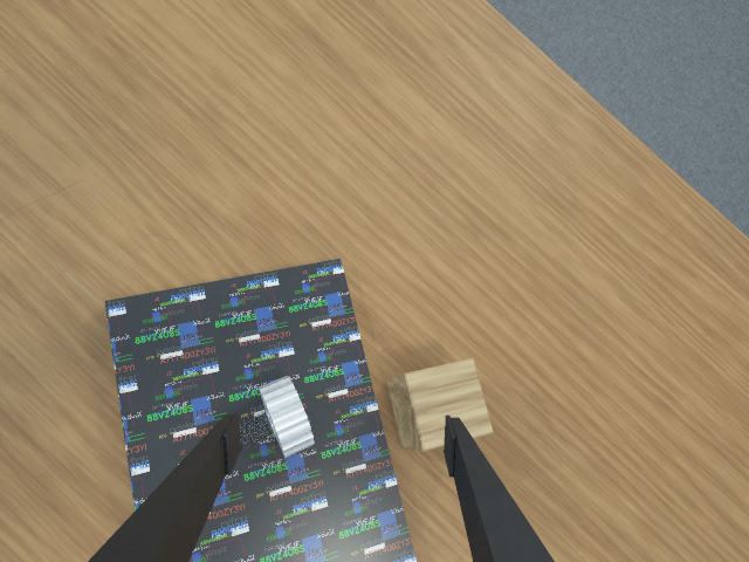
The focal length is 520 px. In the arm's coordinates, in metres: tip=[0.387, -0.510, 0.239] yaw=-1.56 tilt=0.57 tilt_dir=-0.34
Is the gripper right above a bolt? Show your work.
Bolt: at (280, 419)
Going straight down, the gripper lands at: (302, 431)
Offset right in the picture ~ -0.015 m
Offset up in the picture ~ 0.007 m
Picture right, in the arm's axes = (cos(yaw), sin(yaw)) = (cos(-1.56), sin(-1.56)) = (0.011, -1.000)
Picture up, in the arm's axes = (-sin(yaw), cos(yaw)) = (1.000, 0.011)
Move = offset right * picture right + offset up * picture up = -0.015 * (0.011, -1.000) + 0.007 * (1.000, 0.011) = (0.007, 0.015) m
Goal = tip + move = (0.387, -0.510) + (0.007, 0.015) = (0.394, -0.495) m
Distance to move = sqrt(0.007**2 + 0.015**2) = 0.017 m
Lined up (within 0.02 m)? 0.017 < 0.02, so yes
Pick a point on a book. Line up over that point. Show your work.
Book: at (220, 371)
Going straight down, the gripper lands at: (302, 431)
Offset right in the picture ~ -0.056 m
Offset up in the picture ~ 0.040 m
Picture right, in the arm's axes = (cos(yaw), sin(yaw)) = (cos(-1.56), sin(-1.56)) = (0.011, -1.000)
Picture up, in the arm's axes = (-sin(yaw), cos(yaw)) = (1.000, 0.011)
Move = offset right * picture right + offset up * picture up = -0.056 * (0.011, -1.000) + 0.040 * (1.000, 0.011) = (0.039, 0.056) m
Goal = tip + move = (0.387, -0.510) + (0.039, 0.056) = (0.426, -0.454) m
Distance to move = sqrt(0.039**2 + 0.056**2) = 0.068 m
Lined up before moving (within 0.02 m)? 0.068 >= 0.02, so no
